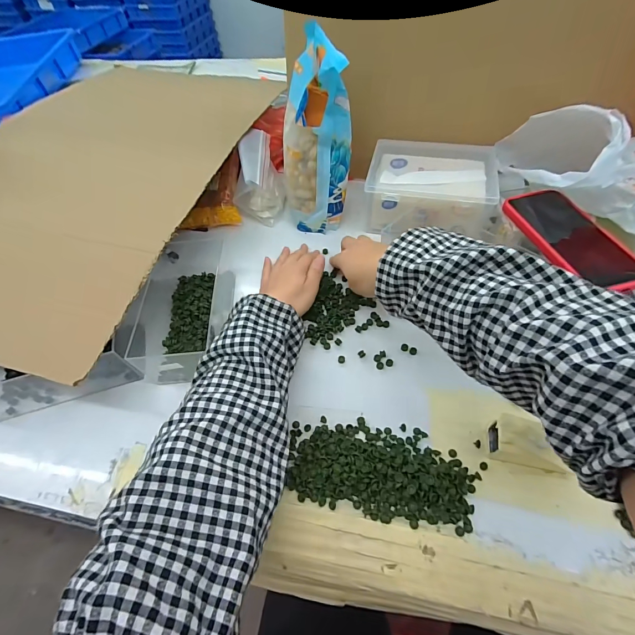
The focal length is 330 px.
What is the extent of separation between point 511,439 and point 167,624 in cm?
29.9

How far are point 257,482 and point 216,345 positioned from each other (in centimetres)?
13.3

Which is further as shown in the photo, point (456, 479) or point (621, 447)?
point (456, 479)

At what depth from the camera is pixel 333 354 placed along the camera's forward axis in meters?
0.414

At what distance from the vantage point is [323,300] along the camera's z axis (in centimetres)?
45.3

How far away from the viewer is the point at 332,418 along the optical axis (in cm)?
36.8

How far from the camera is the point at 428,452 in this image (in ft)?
1.115

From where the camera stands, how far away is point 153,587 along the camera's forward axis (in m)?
0.183

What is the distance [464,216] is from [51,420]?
2.006ft

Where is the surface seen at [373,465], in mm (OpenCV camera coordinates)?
(54, 143, 319)

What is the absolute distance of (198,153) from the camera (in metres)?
0.688

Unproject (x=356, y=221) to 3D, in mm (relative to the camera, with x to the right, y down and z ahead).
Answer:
(66, -163, 563)

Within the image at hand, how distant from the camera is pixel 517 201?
464mm

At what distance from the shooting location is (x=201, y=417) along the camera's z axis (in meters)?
0.267

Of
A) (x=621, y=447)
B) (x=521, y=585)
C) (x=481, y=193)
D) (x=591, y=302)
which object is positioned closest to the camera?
(x=621, y=447)

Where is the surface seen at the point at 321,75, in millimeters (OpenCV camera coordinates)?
(4, -267, 365)

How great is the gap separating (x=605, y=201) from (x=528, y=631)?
47.2cm

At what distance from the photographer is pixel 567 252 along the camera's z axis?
656 millimetres

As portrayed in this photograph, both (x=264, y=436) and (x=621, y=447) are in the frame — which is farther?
(x=264, y=436)

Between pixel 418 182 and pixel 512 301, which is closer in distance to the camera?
pixel 512 301

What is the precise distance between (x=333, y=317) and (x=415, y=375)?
0.410 ft

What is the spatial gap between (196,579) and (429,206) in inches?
18.66

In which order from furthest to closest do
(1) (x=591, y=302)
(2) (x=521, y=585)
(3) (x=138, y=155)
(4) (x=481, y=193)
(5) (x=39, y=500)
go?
(3) (x=138, y=155), (4) (x=481, y=193), (5) (x=39, y=500), (2) (x=521, y=585), (1) (x=591, y=302)
